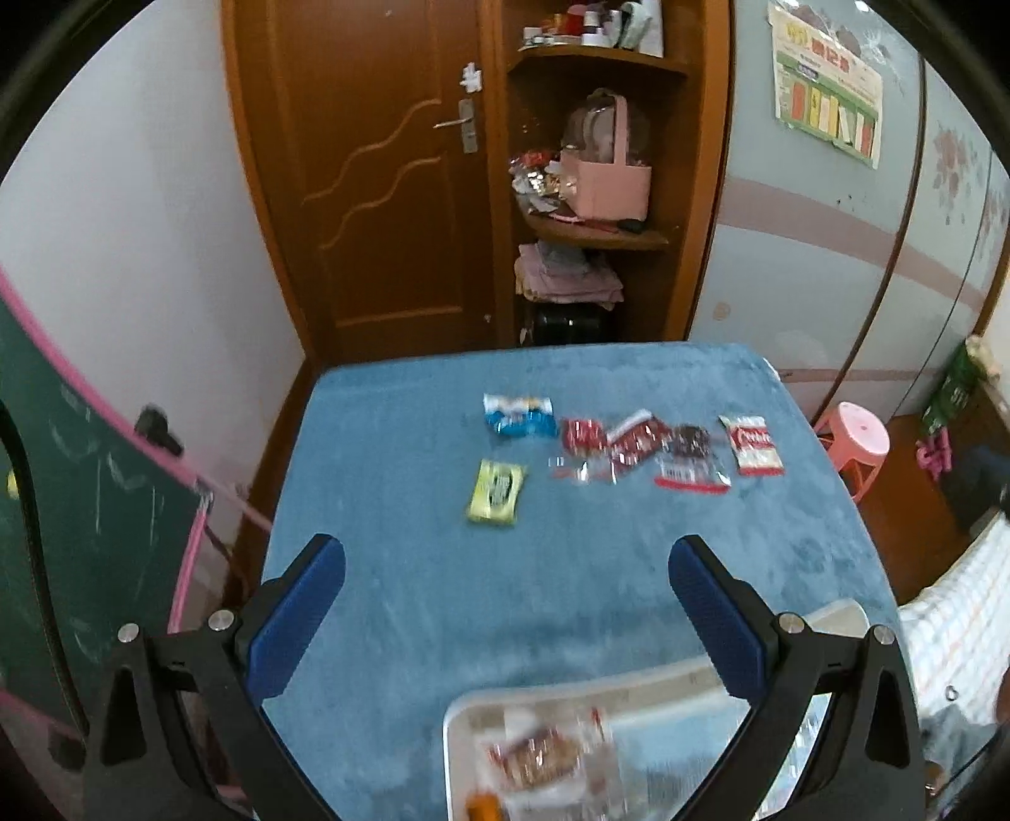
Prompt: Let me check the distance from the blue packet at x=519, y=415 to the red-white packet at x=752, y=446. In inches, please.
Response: About 10.6 in.

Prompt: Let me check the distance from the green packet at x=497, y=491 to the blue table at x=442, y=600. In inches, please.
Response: About 4.4 in.

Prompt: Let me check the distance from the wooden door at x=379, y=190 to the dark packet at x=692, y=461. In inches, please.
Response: About 49.1 in.

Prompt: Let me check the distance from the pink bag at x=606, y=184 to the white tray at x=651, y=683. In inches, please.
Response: About 34.5 in.

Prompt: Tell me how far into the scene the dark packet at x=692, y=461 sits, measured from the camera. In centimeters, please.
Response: Depth: 37.7 cm.

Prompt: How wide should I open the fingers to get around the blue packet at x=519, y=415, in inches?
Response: I'd estimate 1.7 in.

